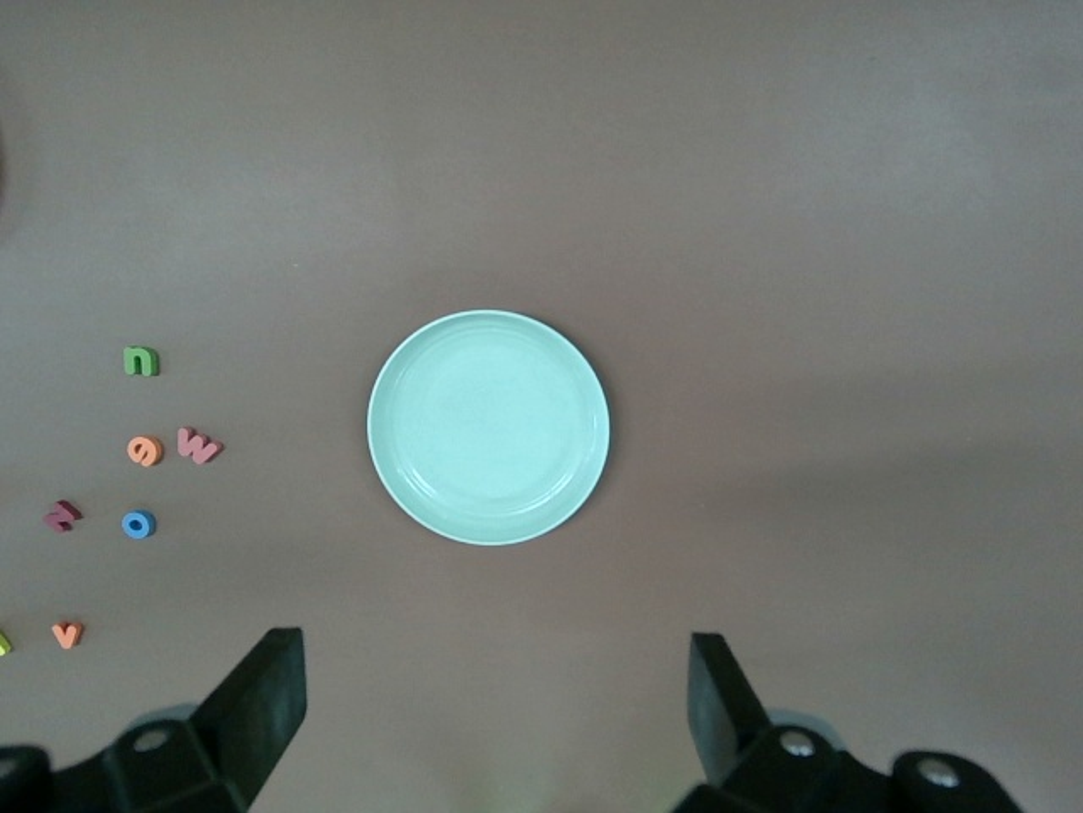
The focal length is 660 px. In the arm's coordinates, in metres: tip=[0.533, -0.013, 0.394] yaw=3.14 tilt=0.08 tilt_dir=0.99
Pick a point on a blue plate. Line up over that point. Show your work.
Blue plate: at (486, 407)
Spot straight below the gripper: (548, 395)
Offset right in the image: about -0.052 m
Offset up in the image: about -0.010 m
Image right, in the arm's axes = (cos(yaw), sin(yaw)) = (cos(3.14), sin(3.14)) = (-1.000, 0.002)
Image up, in the arm's axes = (-sin(yaw), cos(yaw)) = (-0.002, -1.000)
Move = offset right * image right + offset up * image up = -0.052 * (-1.000, 0.002) + (-0.010) * (-0.002, -1.000) = (0.052, 0.010) m
Target = tip + move = (0.533, -0.013) + (0.052, 0.010) = (0.585, -0.003) m
Distance to move = sqrt(0.052^2 + 0.010^2) = 0.053 m
Lined up to begin with (within 0.02 m)? 0.053 >= 0.02, so no
